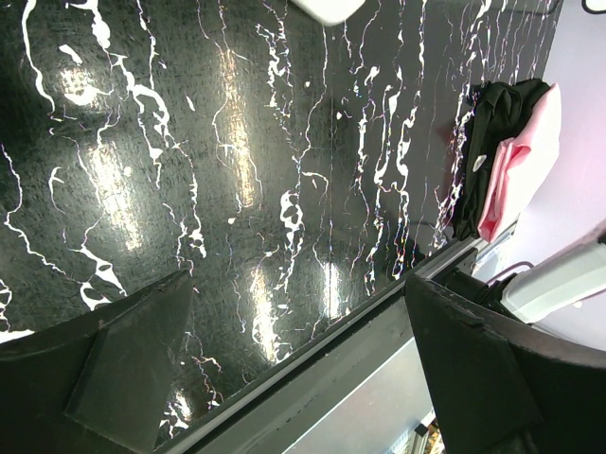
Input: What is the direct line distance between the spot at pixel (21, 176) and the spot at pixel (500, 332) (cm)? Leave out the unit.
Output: 23.0
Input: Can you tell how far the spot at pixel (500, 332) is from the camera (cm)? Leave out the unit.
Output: 8.6
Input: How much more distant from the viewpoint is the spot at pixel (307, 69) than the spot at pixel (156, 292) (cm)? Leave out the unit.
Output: 17.7
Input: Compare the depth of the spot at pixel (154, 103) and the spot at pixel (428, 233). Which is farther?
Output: spot at pixel (428, 233)
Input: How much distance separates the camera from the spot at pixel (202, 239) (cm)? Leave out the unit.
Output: 28.5
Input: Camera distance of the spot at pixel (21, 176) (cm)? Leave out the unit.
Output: 19.4
